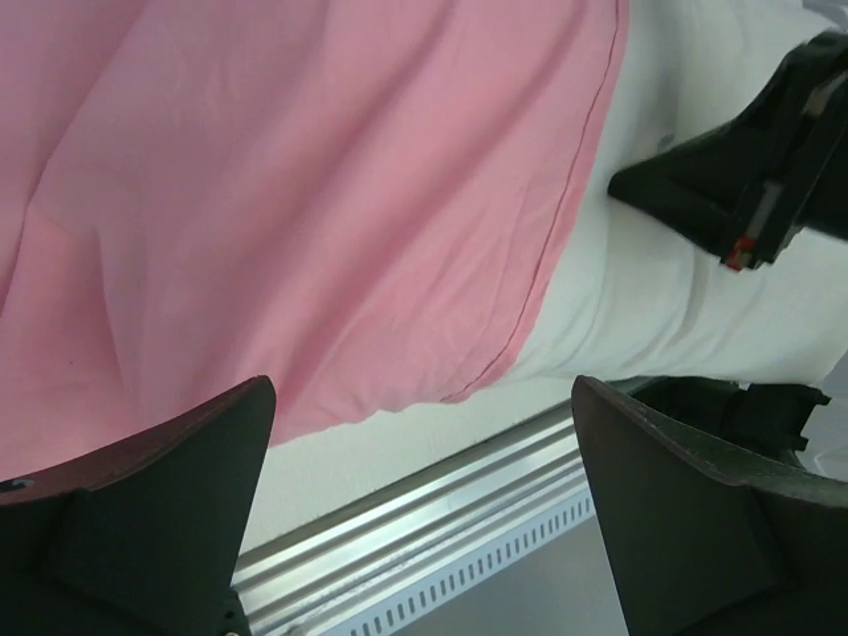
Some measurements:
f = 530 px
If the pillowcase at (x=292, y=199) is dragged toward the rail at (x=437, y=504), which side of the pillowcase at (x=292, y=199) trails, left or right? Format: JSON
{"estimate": "left"}

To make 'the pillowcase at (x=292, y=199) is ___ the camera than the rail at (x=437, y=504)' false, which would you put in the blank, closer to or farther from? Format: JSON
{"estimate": "farther from"}

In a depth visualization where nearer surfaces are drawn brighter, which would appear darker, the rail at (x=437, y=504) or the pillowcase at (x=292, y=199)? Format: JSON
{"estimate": "the rail"}

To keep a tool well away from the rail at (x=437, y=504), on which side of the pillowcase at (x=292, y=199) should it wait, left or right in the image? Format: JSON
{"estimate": "left"}

